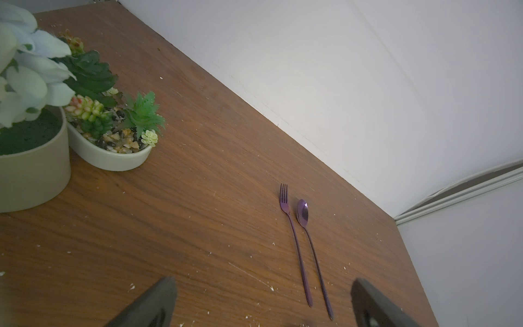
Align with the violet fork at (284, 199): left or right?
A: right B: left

A: right

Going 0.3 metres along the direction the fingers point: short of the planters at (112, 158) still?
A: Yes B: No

B: No

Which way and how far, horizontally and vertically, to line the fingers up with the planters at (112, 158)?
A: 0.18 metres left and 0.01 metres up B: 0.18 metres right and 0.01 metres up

A: 0.18 metres left and 0.01 metres up

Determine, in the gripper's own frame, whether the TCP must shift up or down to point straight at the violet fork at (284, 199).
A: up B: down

B: down

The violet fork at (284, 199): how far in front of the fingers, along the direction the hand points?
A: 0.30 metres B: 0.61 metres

A: 0.30 metres

